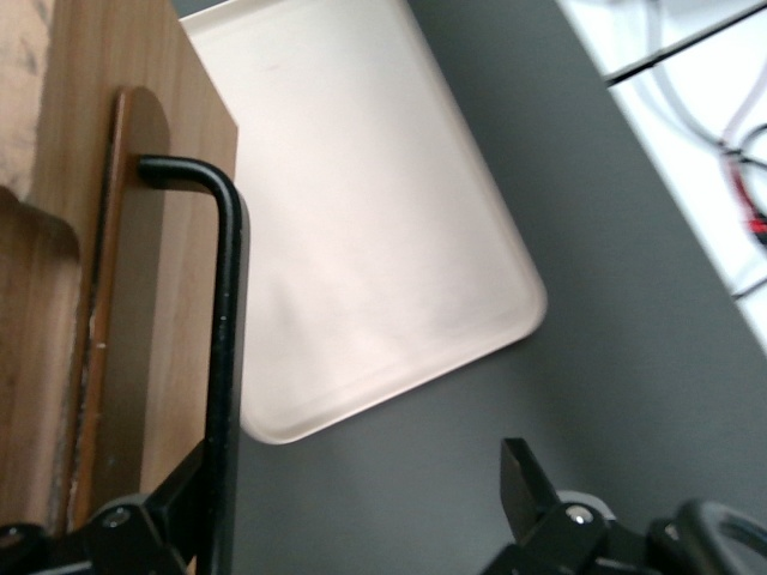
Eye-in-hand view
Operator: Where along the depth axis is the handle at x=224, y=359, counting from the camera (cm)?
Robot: Approx. 12.5 cm.
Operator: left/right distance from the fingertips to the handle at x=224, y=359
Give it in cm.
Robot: Left 3.5 cm.
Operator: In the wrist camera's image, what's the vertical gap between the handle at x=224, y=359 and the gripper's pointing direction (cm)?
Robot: Up 3.7 cm.
